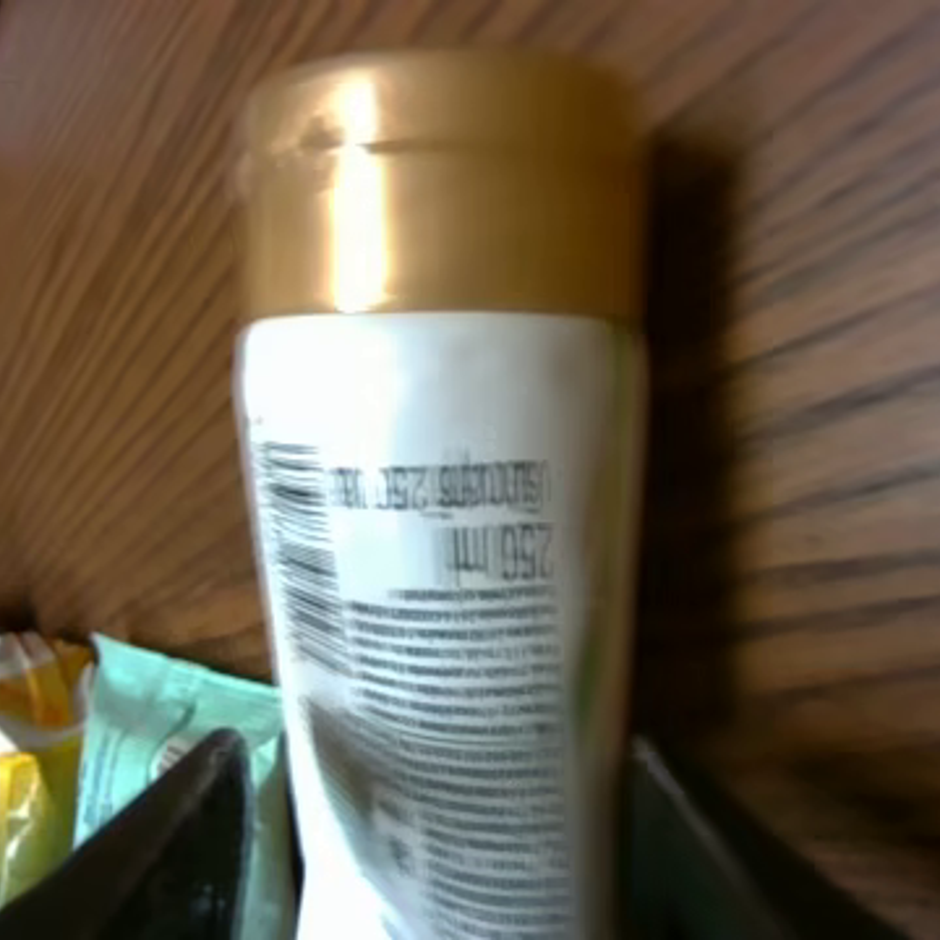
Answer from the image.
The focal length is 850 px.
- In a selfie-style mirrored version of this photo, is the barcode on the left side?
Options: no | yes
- no
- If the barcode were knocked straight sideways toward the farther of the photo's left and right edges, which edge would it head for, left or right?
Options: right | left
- right
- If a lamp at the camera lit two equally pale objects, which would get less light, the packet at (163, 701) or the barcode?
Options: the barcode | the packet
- the packet
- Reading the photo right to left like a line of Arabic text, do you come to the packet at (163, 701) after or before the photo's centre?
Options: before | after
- after
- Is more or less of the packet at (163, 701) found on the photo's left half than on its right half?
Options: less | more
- more
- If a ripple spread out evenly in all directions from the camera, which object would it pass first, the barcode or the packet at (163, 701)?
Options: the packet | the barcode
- the barcode
